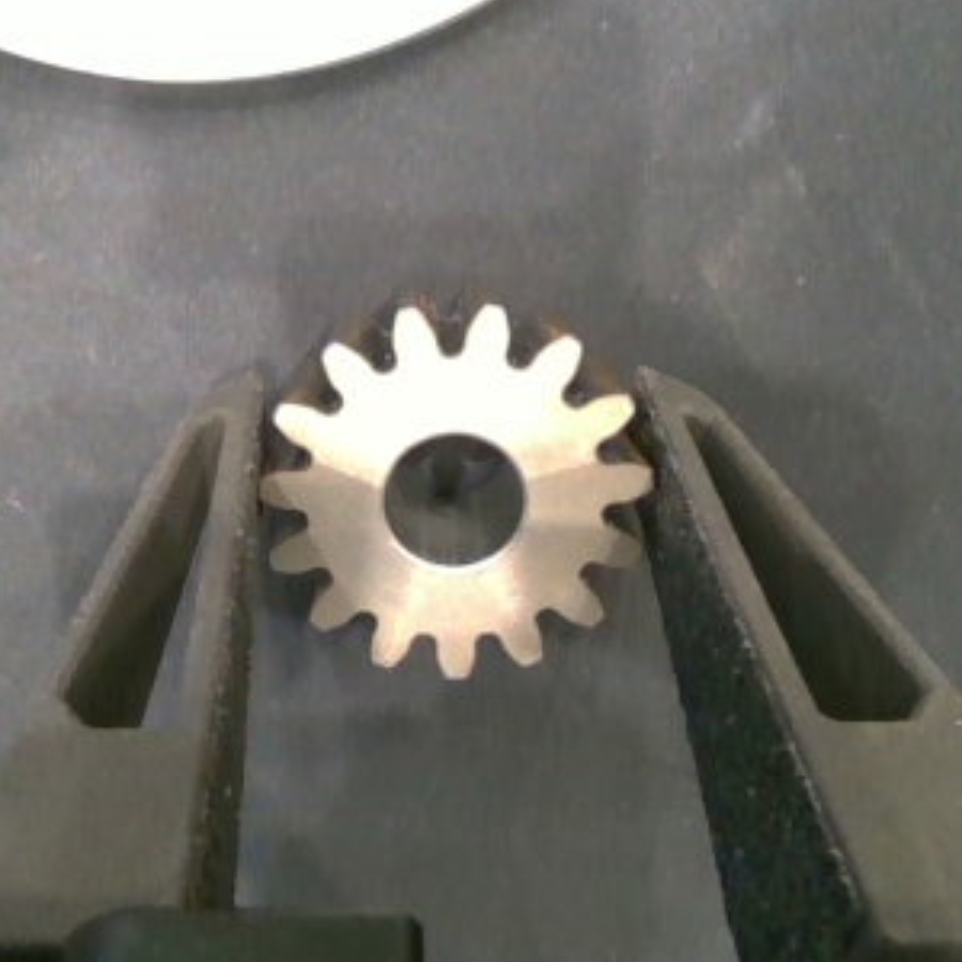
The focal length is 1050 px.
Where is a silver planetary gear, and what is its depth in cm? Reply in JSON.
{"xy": [456, 421], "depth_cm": 11.4}
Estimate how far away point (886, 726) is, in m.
0.075
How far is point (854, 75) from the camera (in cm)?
11.7
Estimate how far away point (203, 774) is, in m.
0.072
